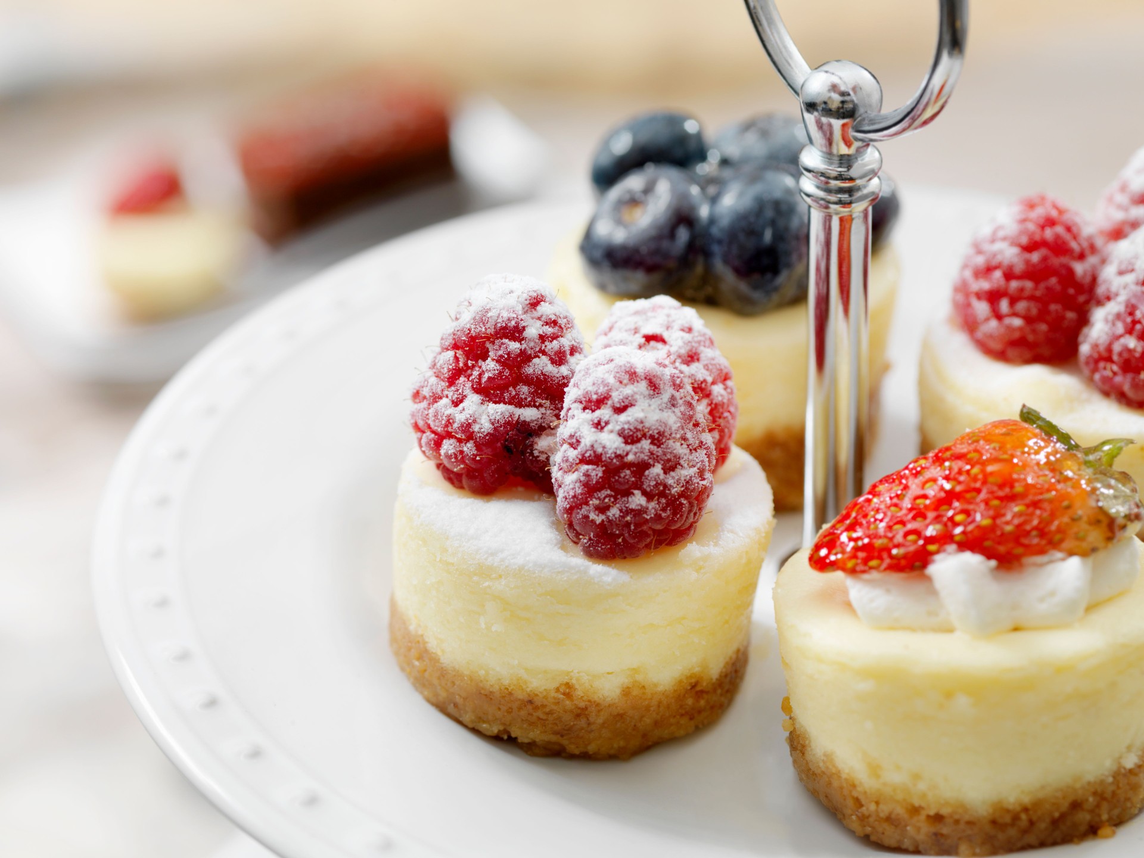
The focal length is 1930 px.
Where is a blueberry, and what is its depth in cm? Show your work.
Pixel: (758, 241)
Endpoints: (754, 314), (761, 165)
Size in pixels = sqrt((761 - 754)^2 + (314 - 165)^2) = 149 px
True size: about 2.1 cm
Depth = focal length * true size / size in pixels = 1930 * 2.1 / 149 = 27.2 cm
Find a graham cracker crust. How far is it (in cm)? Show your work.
Pixel: (564, 702)
Endpoints: (413, 686), (715, 720)
Size in pixels = sqrt((715 - 413)^2 + (720 - 686)^2) = 304 px
True size: about 3.7 cm
Depth = focal length * true size / size in pixels = 1930 * 3.7 / 304 = 23.5 cm
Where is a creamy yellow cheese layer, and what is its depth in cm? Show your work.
Pixel: (569, 596)
Endpoints: (394, 575), (754, 593)
Size in pixels = sqrt((754 - 394)^2 + (593 - 575)^2) = 360 px
True size: about 4.3 cm
Depth = focal length * true size / size in pixels = 1930 * 4.3 / 360 = 23.1 cm
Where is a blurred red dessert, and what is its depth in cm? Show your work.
Pixel: (342, 146)
Endpoints: (246, 183), (447, 108)
Size in pixels = sqrt((447 - 246)^2 + (183 - 108)^2) = 215 px
True size: about 4.9 cm
Depth = focal length * true size / size in pixels = 1930 * 4.9 / 215 = 44.0 cm
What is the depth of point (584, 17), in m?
0.524
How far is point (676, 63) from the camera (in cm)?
53.5
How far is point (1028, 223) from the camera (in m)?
0.256
